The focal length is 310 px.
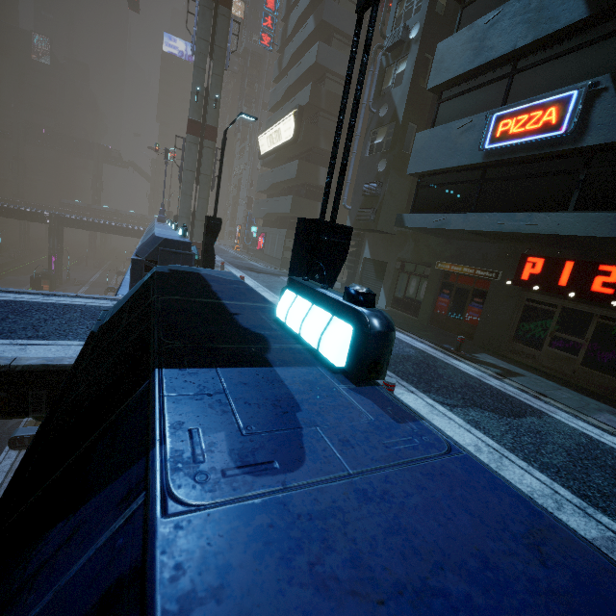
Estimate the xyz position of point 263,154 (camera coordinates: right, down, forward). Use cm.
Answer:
(-495, -1696, 3403)

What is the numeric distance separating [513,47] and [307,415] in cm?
1221

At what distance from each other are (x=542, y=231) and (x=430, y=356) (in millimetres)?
4478

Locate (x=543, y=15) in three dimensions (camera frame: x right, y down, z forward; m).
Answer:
(6.17, -7.65, 8.07)

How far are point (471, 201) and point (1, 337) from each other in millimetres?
12362

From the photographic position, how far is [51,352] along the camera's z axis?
552 centimetres

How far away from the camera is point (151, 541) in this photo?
72 centimetres

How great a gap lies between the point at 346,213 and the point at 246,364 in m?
30.0

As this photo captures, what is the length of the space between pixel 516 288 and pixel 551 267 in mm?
1326

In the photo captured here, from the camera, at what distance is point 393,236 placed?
16.8 m

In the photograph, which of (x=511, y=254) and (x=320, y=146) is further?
(x=320, y=146)

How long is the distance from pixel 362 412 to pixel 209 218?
1156 centimetres

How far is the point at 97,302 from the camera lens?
8734 millimetres

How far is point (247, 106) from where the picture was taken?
171ft

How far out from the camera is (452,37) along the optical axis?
417 inches

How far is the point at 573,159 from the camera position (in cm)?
755

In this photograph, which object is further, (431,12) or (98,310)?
(431,12)

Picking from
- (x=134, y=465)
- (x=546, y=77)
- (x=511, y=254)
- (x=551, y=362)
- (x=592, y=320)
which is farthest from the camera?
(x=511, y=254)

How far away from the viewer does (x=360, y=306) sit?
5.92 ft

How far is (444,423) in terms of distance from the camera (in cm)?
570

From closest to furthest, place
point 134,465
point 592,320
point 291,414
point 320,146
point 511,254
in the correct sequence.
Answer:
1. point 134,465
2. point 291,414
3. point 592,320
4. point 511,254
5. point 320,146

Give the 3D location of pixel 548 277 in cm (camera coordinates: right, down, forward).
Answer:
(774, -98, 993)

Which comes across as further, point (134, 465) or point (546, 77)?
point (546, 77)
